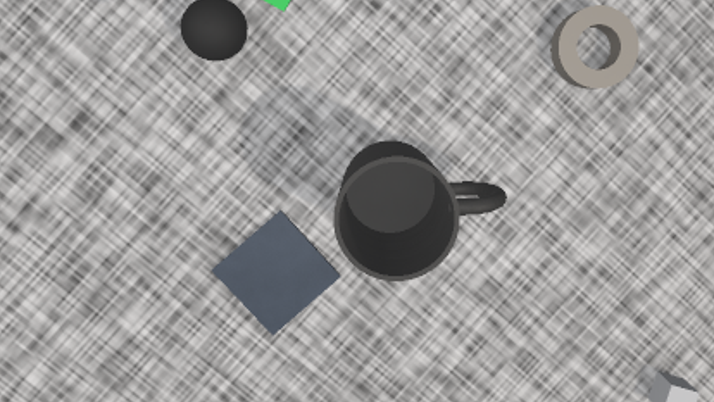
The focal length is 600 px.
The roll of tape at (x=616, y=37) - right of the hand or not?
Yes

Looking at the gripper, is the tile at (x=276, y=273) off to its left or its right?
Left

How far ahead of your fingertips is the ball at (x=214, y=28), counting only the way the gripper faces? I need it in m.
~0.282 m

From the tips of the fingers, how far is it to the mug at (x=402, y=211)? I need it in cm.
~33.0 cm

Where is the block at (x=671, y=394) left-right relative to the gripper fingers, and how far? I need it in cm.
Right: 19.9 cm

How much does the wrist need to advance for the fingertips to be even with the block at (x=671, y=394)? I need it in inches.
~12.8 in

